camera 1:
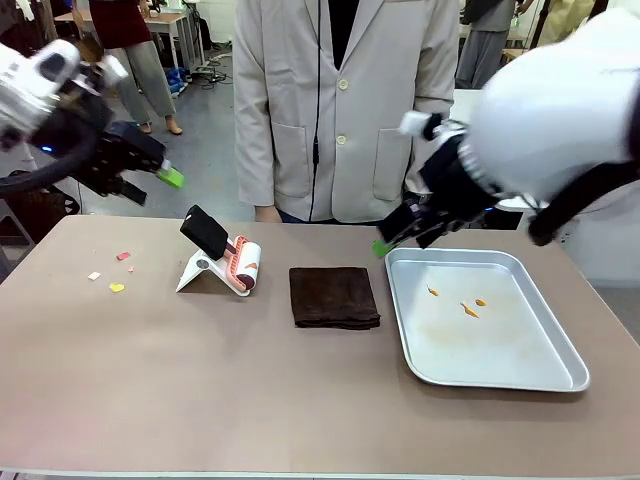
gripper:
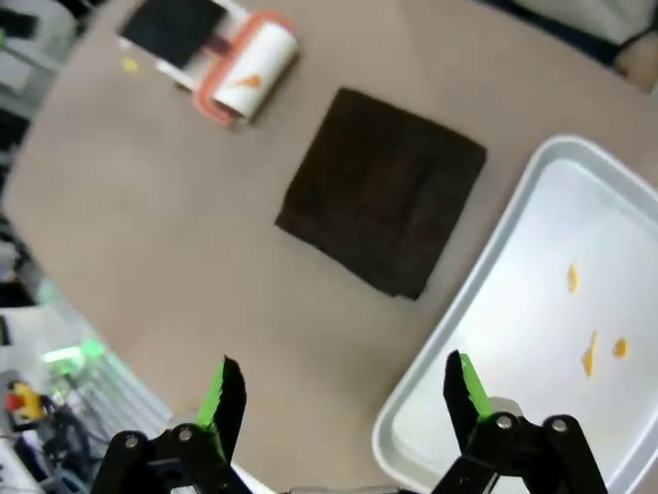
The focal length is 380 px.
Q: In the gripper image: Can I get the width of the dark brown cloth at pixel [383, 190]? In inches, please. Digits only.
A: 6.3
